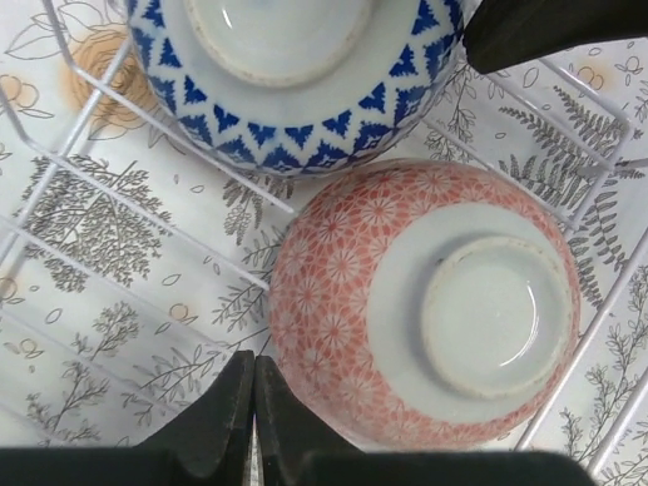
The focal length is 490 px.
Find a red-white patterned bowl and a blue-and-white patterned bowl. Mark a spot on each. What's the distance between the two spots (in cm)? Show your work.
Red-white patterned bowl: at (372, 251), depth ≈ 15.0 cm
Blue-and-white patterned bowl: at (288, 88), depth ≈ 13.2 cm
Difference across the image ≈ 5.0 cm
Depth difference = 15.0 - 13.2 = 1.8 cm
Distance = √(difference across the image² + depth difference²) = √(5.0² + 1.8²) = 5.3 cm
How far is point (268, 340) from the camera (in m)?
0.216
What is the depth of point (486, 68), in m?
0.147
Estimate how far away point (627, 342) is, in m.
0.235
